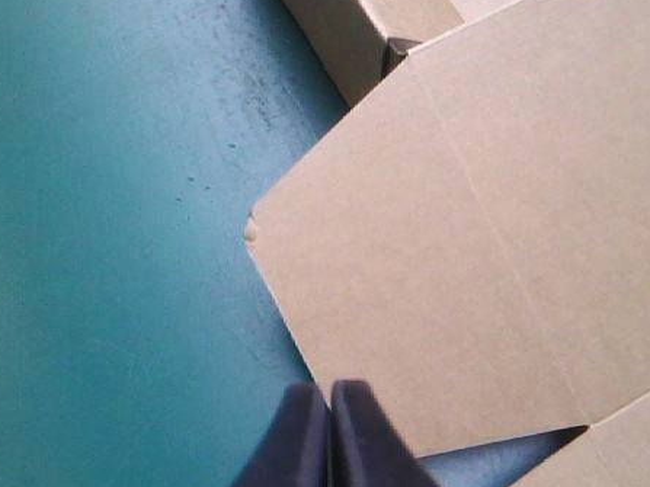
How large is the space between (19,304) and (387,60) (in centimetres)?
21.6

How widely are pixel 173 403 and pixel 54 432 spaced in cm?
5.6

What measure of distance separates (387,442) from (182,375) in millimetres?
266

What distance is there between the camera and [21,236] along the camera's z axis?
0.372m

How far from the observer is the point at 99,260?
0.367 metres

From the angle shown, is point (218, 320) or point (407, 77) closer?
point (407, 77)

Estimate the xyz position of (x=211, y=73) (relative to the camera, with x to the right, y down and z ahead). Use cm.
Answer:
(-6.3, -9.5, 40.3)

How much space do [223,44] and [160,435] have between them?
0.216m

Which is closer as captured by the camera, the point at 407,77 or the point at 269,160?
the point at 407,77

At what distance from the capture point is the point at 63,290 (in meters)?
0.362

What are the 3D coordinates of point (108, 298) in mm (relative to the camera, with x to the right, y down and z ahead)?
(-108, 28, 360)

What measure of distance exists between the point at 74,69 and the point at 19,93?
1.29 inches

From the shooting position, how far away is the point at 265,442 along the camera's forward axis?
9.5 centimetres

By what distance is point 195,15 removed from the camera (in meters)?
0.415

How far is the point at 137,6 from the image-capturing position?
41.8 centimetres

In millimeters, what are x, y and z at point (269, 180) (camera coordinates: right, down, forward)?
(-29, -33, 381)

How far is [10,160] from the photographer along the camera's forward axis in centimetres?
38.6

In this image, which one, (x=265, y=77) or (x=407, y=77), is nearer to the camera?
(x=407, y=77)

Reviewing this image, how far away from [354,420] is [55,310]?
0.292m

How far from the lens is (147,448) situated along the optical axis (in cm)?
33.6

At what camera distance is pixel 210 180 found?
0.381 meters
